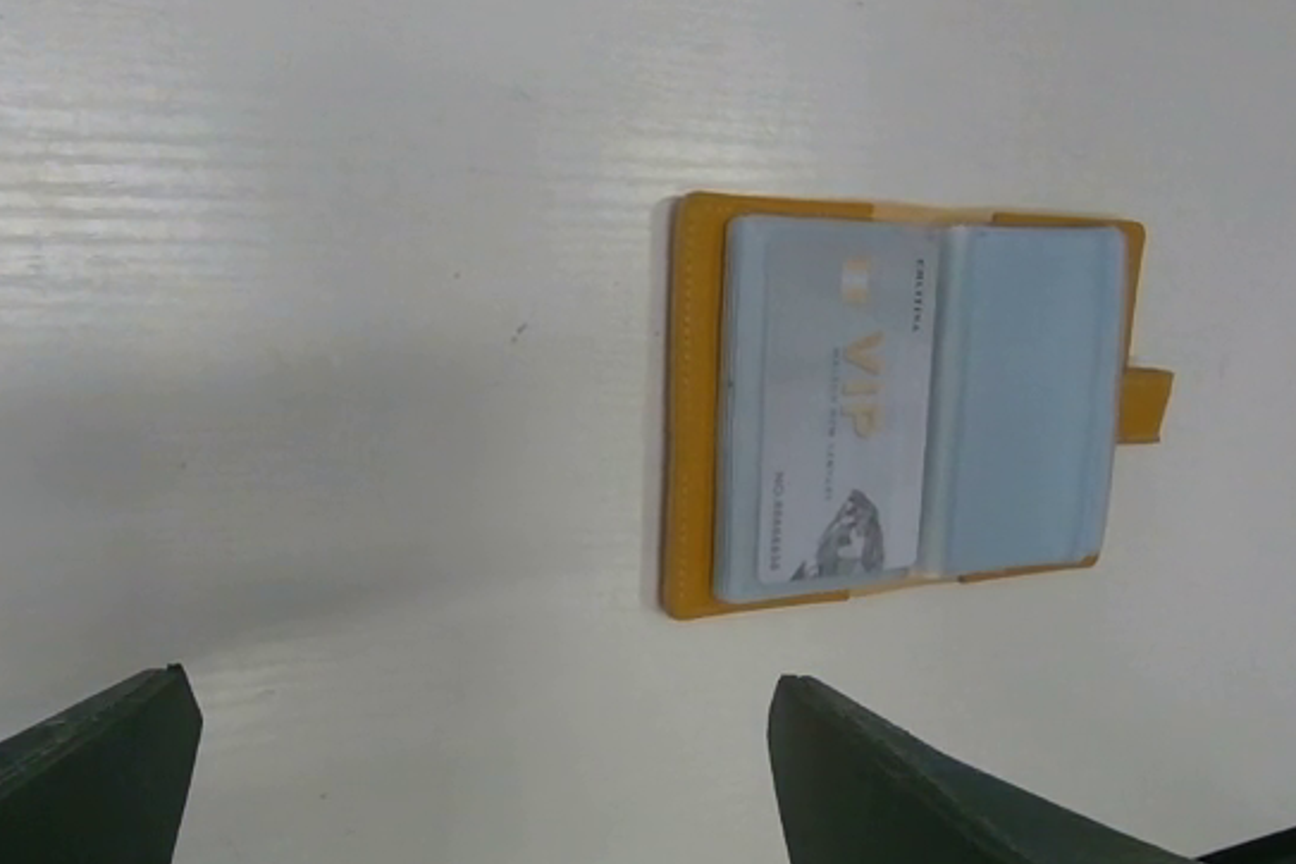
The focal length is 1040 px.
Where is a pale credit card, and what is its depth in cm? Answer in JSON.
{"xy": [850, 273], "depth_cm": 25.5}
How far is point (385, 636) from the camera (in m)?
0.235
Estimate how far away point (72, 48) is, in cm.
18.6
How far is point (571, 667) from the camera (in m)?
0.257
